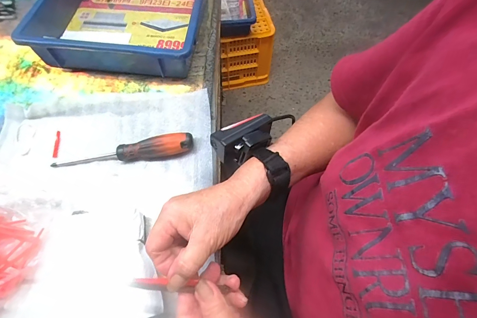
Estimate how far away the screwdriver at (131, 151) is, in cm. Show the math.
Opposite edges: (51, 167), (193, 139)
Physical span across the line of sight ≈ 20.9 cm
Span in pixels = √((193 − 51)² + (167 − 139)²) = 145 px
Focal length ≈ 290 px
Depth = focal length × physical span ÷ span in pixels = 290 × 20.9 ÷ 145 = 41.8 cm
